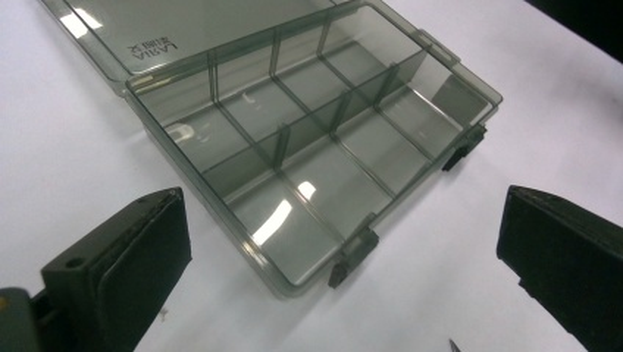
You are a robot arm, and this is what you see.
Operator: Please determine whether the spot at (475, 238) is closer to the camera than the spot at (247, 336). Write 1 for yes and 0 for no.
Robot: 0
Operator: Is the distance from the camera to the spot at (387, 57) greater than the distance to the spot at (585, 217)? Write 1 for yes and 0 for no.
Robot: 1
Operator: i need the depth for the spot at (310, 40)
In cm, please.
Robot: The depth is 23.9 centimeters.
